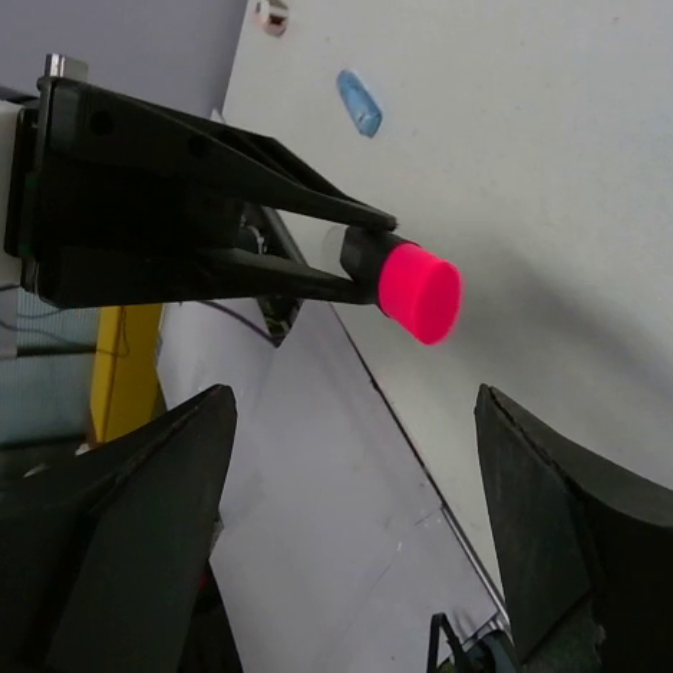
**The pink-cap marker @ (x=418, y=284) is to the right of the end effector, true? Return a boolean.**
true

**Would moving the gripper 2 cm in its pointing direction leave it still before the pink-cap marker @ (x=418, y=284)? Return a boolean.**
true

